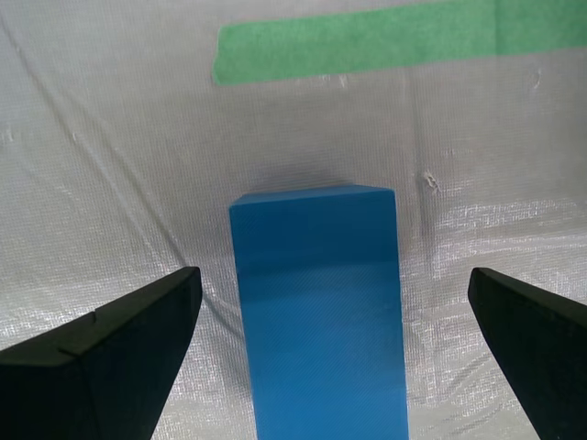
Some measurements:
Determine the distance from pixel x=313, y=203 to pixel x=221, y=35. (Unit: millimeters) Return JSON.
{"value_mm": 66}
i need the depth for pixel x=34, y=128
(Unit: millimeters) Return JSON.
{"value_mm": 113}
Range to pixel x=221, y=35, in millimeters? Return JSON.
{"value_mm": 114}
How much is the distance from pixel x=86, y=68 to pixel x=84, y=57, in millimeters? Return JSON.
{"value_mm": 3}
Tell me how far into the scene pixel x=86, y=68 sits, measured from the camera. (Unit: millimeters) Return JSON.
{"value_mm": 112}
How far is pixel x=85, y=144 from where the picture was taken, in millimeters? Return JSON.
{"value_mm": 115}
How far into the scene is pixel x=53, y=311, counting from the camera, in millimeters? Return JSON.
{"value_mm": 123}
